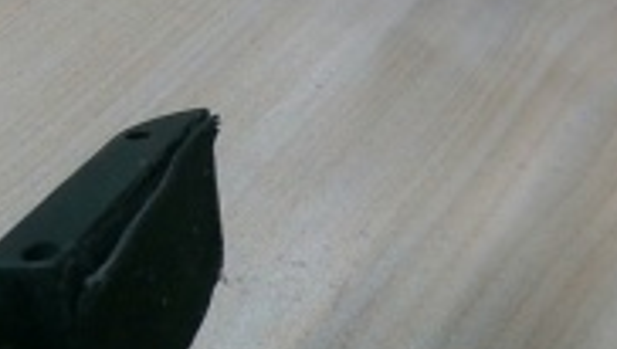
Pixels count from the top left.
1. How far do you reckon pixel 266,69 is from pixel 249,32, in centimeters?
approx 1.1 centimeters
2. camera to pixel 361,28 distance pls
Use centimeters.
The camera is 17.0 centimeters from pixel 361,28.
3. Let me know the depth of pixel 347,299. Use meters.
0.141 meters from the camera.
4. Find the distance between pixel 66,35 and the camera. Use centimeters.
Close to 17.6 centimeters.
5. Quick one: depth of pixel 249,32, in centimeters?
Pixel 249,32 sits about 17.2 centimeters away.
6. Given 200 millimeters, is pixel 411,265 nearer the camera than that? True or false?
true
